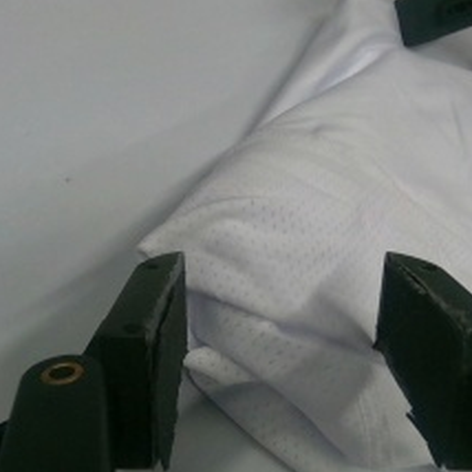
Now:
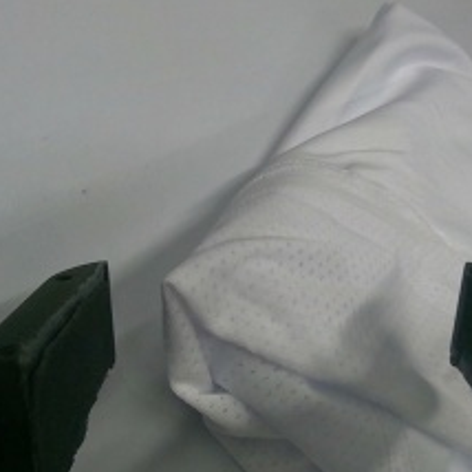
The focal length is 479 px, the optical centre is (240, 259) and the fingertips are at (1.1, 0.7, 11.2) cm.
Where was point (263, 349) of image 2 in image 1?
[230, 296]
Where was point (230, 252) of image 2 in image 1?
[197, 215]
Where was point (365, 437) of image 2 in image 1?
[333, 373]
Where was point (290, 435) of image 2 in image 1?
[267, 378]
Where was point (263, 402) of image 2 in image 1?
[238, 348]
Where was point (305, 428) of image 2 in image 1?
[280, 370]
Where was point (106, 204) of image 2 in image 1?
[89, 191]
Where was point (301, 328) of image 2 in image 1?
[263, 276]
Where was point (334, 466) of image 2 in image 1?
[313, 408]
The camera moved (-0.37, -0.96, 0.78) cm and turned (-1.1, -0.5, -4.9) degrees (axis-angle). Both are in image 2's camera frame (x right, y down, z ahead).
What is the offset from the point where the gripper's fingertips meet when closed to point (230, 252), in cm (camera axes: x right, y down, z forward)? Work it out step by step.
Same point in image 1: (197, 215)
Lens distortion: small
Without the rotation = (197, 215) rotated by (1.1, 0.5, 4.9) degrees = (205, 202)
Parallax in y = 202 - 252 = -50 px
Pixels from centre = 202 - 259 = -57 px
Depth = (focal length * move down - pixels from centre * move ahead) / parallax = (479 * (-0.96) - (-57) * 0.78) / (-50) = (-459.84 - (-44.46)) / (-50) = -415.38 / (-50) = 8.3 cm
Right of the camera = (x - centre x) * depth / focal length = (230 - 240) * 8.3 / 479 = -0.2 cm
Down from the camera = (y - centre y) * depth / focal length = (252 - 259) * 8.3 / 479 = -0.1 cm
From the fingertips = (right, down, depth) - fingertips = (-0.2, -0.1, 8.3) - (1.1, 0.7, 11.2) = (-1.3, -0.8, -2.9) cm
Would closing now pinch that exact spot? maybe
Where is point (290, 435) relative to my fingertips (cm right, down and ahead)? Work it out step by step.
Same point in image 1: (267, 378)
Lens distortion: small
Without the rotation = (267, 378) rotated by (1.1, 0.5, 4.9) degrees = (261, 370)
Parallax in y = 370 - 435 = -65 px
Pixels from centre = 370 - 259 = 111 px
Depth = (focal length * move down - pixels from centre * move ahead) / parallax = (479 * (-0.96) - 111 * 0.78) / (-65) = (-459.84 - 86.58) / (-65) = -546.42 / (-65) = 8.4 cm
Right of the camera = (x - centre x) * depth / focal length = (290 - 240) * 8.4 / 479 = 0.9 cm
Down from the camera = (y - centre y) * depth / focal length = (435 - 259) * 8.4 / 479 = 3.1 cm
From the fingertips = (right, down, depth) - fingertips = (0.9, 3.1, 8.4) - (1.1, 0.7, 11.2) = (-0.2, 2.4, -2.8) cm
Would closing now pinch that exact spot? maybe
